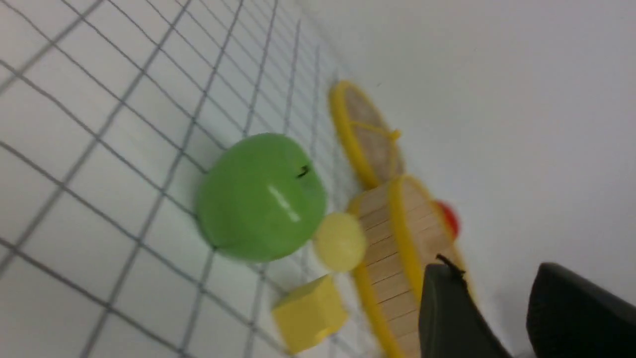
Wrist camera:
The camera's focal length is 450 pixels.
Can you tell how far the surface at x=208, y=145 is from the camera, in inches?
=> 12.8
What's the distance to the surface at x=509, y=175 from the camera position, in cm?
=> 89.1
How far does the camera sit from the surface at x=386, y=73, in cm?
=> 79.1
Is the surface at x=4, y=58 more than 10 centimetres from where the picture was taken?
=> Yes
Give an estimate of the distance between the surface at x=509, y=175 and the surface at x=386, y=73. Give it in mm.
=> 327
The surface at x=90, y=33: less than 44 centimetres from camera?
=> Yes
